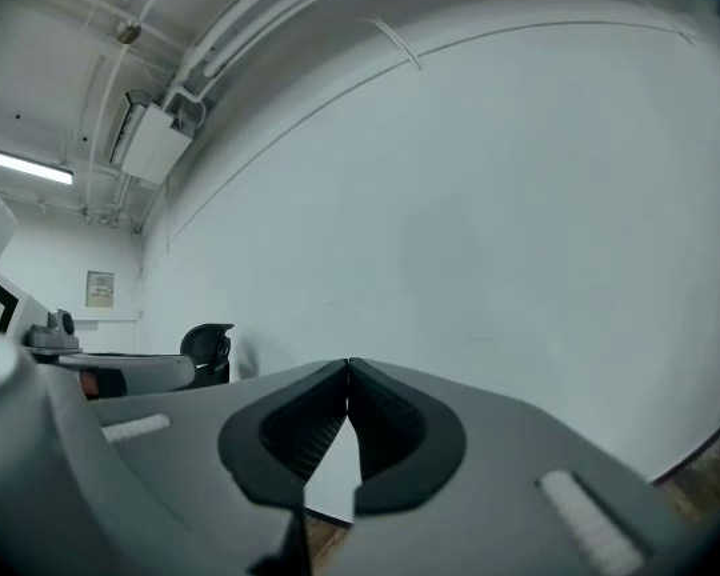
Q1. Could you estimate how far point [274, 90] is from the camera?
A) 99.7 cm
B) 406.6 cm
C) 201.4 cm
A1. A) 99.7 cm

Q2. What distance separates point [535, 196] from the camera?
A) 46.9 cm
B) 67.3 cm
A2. A) 46.9 cm

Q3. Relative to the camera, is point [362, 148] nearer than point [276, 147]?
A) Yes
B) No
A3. A) Yes

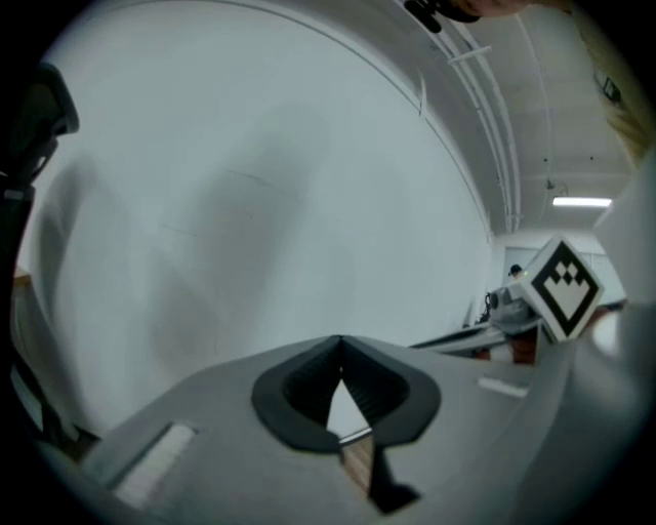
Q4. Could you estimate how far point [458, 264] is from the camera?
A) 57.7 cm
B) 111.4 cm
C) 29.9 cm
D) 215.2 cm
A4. B) 111.4 cm

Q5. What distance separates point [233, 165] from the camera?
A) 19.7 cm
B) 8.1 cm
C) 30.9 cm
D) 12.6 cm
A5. C) 30.9 cm

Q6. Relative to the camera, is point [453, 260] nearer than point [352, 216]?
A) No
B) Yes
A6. A) No

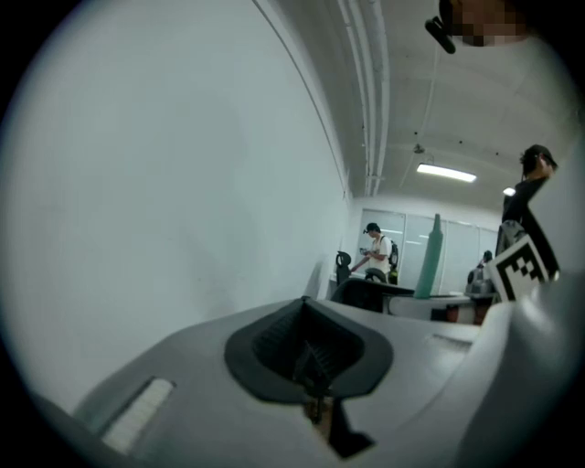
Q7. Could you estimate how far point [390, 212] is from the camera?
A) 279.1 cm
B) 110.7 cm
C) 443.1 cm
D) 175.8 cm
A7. A) 279.1 cm

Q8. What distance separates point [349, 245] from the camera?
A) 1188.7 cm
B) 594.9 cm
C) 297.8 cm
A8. C) 297.8 cm

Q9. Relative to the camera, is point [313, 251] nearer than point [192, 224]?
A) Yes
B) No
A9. B) No

